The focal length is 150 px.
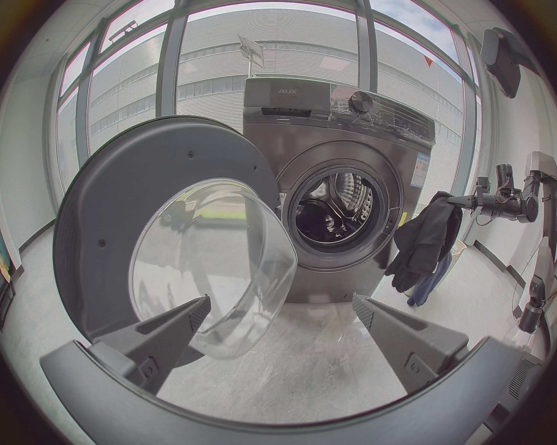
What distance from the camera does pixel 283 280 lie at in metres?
0.315

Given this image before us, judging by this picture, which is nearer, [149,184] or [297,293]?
[149,184]

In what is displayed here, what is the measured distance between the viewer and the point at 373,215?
0.478 metres

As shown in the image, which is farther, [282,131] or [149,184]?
[282,131]

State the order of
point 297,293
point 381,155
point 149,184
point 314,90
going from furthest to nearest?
1. point 297,293
2. point 381,155
3. point 314,90
4. point 149,184

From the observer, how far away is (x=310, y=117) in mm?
321

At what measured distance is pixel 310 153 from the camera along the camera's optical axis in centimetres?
37.0

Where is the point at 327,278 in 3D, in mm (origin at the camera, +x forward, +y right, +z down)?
(570, 198, 228)

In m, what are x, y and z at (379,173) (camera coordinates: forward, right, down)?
(0.385, 0.299, -0.145)

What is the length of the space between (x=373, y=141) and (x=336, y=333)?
72.7cm

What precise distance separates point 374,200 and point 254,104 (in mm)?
456

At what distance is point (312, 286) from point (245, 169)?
1.782ft

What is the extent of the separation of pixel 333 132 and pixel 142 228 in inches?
16.62

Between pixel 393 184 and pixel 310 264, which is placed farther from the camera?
pixel 310 264

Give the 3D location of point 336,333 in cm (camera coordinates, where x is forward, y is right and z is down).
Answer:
(53.3, 25.2, 48.2)

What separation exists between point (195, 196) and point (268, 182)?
170 millimetres

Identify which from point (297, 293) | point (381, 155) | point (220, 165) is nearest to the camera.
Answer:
point (220, 165)

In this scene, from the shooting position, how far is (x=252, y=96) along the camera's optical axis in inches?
11.63

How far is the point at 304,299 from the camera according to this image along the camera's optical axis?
646mm

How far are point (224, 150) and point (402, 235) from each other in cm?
49.5

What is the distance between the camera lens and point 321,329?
21.88 inches

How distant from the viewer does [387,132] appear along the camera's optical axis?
317mm

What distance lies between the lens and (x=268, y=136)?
35.0 centimetres
